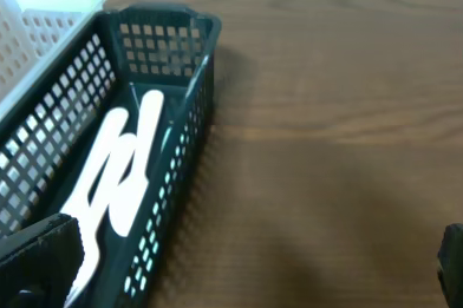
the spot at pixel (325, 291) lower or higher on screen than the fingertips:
Lower.
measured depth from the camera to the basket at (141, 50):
38.4 centimeters.
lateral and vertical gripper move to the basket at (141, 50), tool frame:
11.9 centimeters to the left, 3.4 centimeters down.
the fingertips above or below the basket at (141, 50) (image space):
Below.
